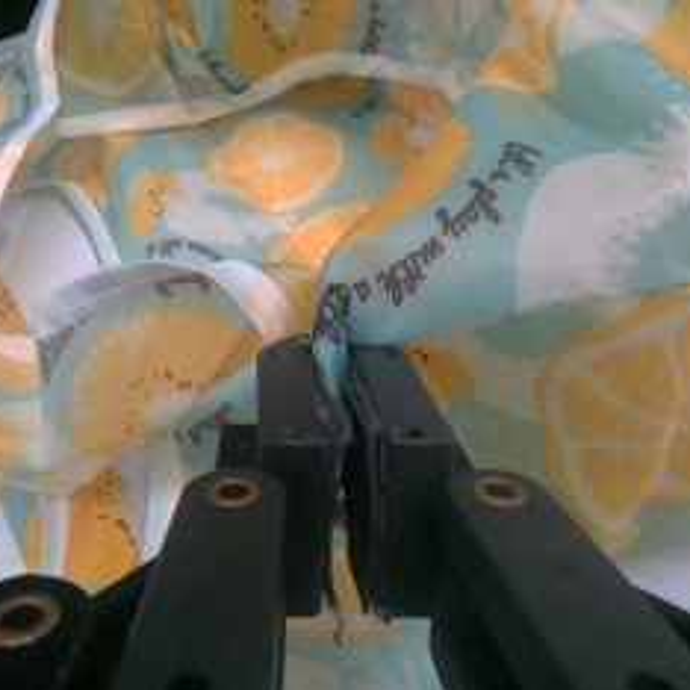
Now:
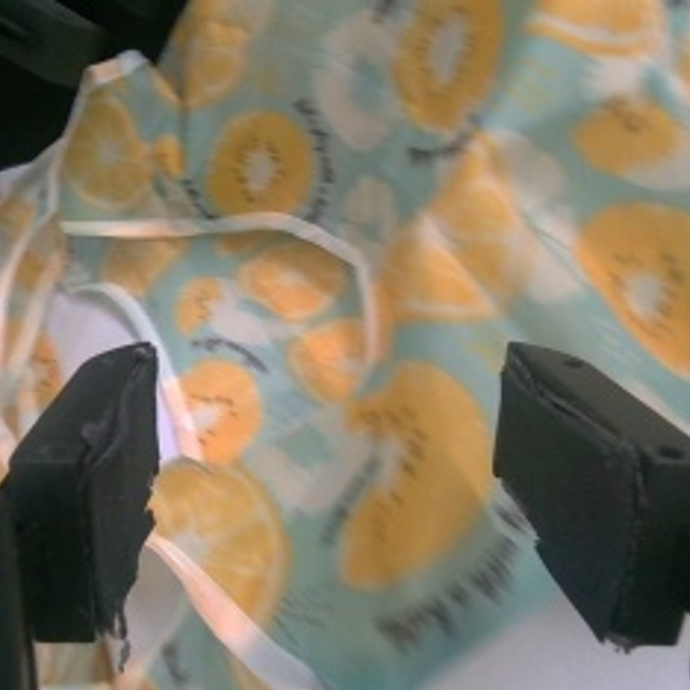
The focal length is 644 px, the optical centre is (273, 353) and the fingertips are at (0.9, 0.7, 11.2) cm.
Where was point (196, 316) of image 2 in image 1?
[150, 215]
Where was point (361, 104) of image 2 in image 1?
out of view
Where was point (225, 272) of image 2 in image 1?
[187, 164]
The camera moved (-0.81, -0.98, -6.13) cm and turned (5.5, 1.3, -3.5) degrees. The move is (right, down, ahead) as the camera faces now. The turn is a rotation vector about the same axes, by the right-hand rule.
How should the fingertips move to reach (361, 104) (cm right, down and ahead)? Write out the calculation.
Match in image 1: out of view, so can't triangulate
Depth ≈ 26.3 cm
Right of the camera = (x − centre x) × depth / focal length = (361 − 273) × 26.3 / 644 = 3.6 cm
Down from the camera = (y − centre y) × depth / focal length = (104 − 353) × 26.3 / 644 = -10.2 cm
From the fingertips = (right, down, depth) − fingertips = (3.6, -10.2, 26.3) − (0.9, 0.7, 11.2) = (2.7, -10.9, 15.1) cm
Between the fingers? no
